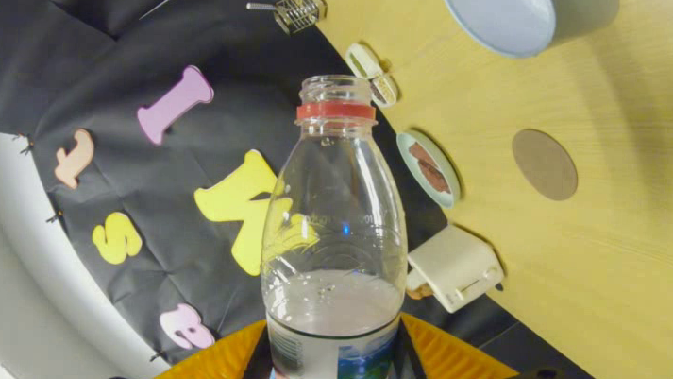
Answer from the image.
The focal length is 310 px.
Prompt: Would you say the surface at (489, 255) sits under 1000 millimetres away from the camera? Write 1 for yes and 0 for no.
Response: 1

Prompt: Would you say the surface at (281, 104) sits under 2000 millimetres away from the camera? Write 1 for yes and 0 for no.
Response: 1

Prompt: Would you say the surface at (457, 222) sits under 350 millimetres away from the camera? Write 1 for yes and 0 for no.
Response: 0

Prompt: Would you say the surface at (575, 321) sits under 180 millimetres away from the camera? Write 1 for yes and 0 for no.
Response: 0

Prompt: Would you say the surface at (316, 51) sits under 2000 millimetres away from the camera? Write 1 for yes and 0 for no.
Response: 1

